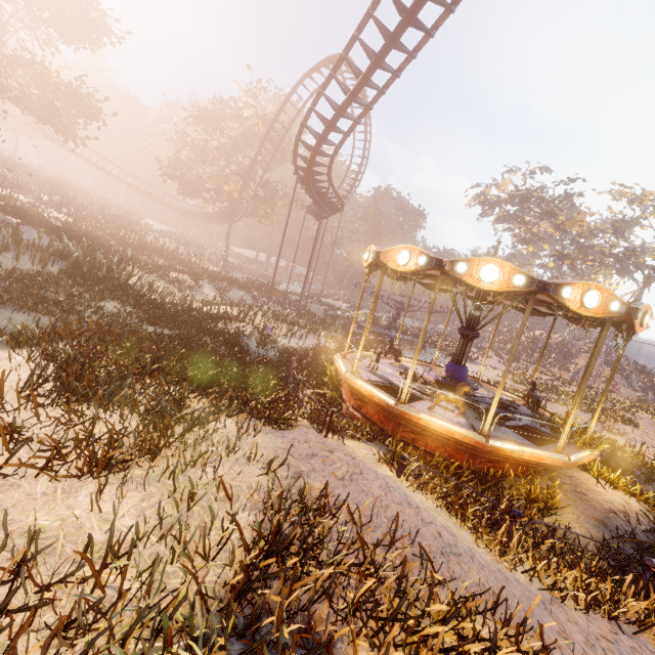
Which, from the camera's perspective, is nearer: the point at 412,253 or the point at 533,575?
the point at 533,575

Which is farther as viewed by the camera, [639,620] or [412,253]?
[412,253]

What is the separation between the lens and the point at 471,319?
10.6 m

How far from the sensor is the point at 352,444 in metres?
7.62

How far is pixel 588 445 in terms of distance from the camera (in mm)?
8602

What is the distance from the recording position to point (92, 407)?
4680 millimetres

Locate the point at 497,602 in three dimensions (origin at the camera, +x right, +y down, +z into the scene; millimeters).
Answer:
(1803, 2907, 3465)

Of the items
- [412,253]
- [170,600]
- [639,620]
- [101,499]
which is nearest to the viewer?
[170,600]

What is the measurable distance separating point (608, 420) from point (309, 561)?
929 inches

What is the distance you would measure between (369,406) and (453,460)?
245 cm

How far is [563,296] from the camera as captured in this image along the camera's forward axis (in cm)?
658

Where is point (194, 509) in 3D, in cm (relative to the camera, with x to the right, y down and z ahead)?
(-139, 191, 344)

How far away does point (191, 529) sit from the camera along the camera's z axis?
125 inches

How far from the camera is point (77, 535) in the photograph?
9.09 ft

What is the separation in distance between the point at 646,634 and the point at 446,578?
3.30 metres

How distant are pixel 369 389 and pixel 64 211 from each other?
3489 centimetres

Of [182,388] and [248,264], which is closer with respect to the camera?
[182,388]

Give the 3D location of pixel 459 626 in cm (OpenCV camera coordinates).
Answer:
(122, 277, 303)

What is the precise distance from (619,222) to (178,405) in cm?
5982

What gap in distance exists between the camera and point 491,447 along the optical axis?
7.05 m

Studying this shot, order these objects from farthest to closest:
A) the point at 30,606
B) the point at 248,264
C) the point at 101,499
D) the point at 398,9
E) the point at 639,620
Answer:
the point at 248,264, the point at 398,9, the point at 639,620, the point at 101,499, the point at 30,606

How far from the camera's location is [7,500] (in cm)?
290

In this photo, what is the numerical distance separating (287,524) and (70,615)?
2054 mm
